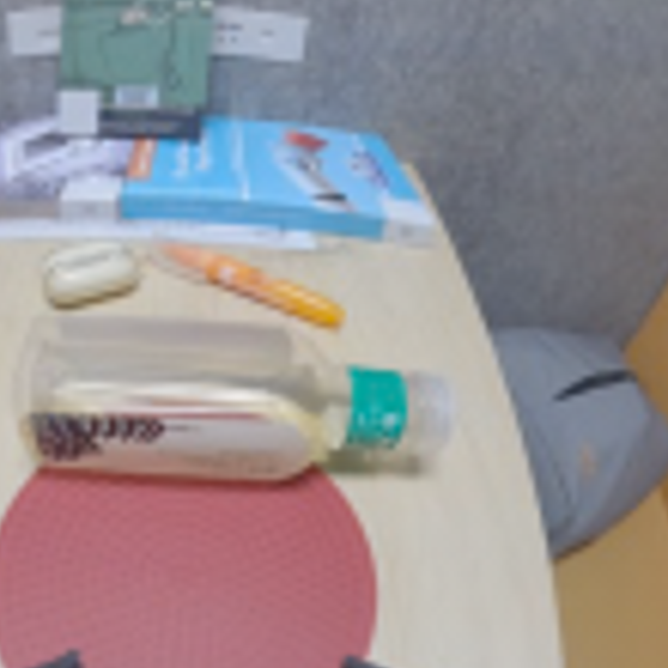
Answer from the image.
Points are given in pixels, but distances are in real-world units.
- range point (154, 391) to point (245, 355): 4 centimetres
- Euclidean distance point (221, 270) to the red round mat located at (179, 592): 21 centimetres
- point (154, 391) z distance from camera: 20 centimetres
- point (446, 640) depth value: 21 centimetres
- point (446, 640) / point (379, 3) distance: 53 centimetres
